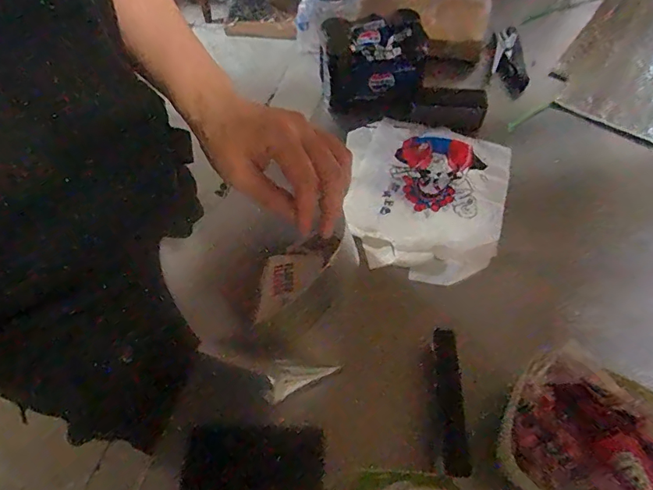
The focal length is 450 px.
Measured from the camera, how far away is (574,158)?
2.863ft

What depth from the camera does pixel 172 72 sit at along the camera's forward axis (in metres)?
0.395

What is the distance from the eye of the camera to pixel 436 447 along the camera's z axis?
519 mm

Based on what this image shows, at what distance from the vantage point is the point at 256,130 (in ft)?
1.233

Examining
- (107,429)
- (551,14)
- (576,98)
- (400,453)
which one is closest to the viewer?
(107,429)

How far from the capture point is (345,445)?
20.75 inches

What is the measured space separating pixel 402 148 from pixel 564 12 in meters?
0.601

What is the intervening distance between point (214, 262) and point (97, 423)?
20.6cm

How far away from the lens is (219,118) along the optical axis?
38.7cm

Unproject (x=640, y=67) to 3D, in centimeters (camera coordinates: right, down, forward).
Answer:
(60.0, -34.1, 89.1)

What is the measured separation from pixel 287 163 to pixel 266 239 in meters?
0.183

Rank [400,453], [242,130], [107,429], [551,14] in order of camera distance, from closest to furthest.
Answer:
[242,130] < [107,429] < [400,453] < [551,14]

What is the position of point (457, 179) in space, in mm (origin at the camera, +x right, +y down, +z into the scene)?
(216, -108, 762)

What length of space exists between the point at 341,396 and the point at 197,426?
172 mm

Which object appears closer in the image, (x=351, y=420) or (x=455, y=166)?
(x=351, y=420)

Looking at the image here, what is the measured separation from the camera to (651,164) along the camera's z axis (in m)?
0.794

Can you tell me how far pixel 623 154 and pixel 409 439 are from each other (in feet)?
2.113

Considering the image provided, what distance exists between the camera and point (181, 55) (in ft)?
1.292

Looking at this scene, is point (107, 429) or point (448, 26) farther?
point (448, 26)

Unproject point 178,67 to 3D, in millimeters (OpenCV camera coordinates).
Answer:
(-132, -157, 394)

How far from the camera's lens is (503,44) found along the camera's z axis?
922mm

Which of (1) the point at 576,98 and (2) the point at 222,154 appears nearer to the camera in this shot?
(2) the point at 222,154

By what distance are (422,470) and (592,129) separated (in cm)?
68.8
